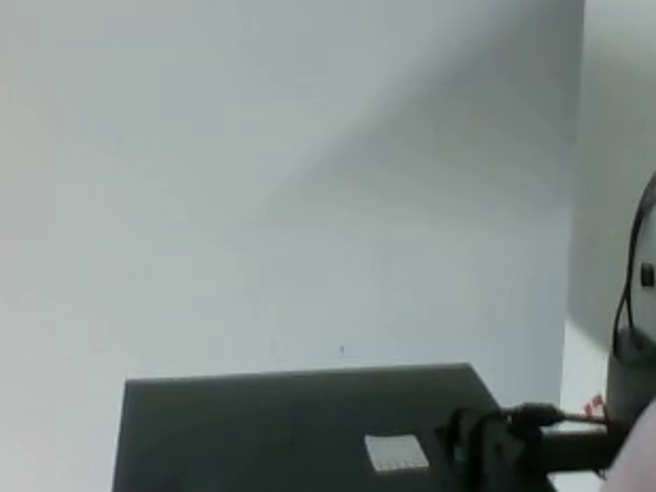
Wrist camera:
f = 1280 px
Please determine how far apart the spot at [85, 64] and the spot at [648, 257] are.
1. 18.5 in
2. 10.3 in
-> 1. 18.5 in
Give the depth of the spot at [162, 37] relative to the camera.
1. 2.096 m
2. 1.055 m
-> 2. 1.055 m
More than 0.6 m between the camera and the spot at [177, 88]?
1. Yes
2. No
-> 1. Yes
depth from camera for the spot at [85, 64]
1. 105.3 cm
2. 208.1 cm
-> 1. 105.3 cm
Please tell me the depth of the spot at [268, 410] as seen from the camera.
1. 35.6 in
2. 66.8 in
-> 1. 35.6 in
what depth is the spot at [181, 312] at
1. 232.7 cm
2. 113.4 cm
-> 2. 113.4 cm
